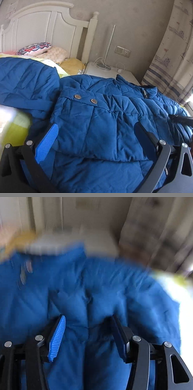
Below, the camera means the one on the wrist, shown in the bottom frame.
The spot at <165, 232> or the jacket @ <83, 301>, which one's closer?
jacket @ <83, 301>
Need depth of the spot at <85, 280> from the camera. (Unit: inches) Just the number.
6.6
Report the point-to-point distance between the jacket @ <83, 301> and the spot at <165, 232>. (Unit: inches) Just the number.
18.9
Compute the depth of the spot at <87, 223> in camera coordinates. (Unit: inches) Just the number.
29.9
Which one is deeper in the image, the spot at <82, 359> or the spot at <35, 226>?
spot at <35, 226>
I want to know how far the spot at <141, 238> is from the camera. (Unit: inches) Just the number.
21.4
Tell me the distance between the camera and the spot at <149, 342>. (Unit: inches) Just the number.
4.2
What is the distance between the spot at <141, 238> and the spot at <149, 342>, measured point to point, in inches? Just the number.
24.1
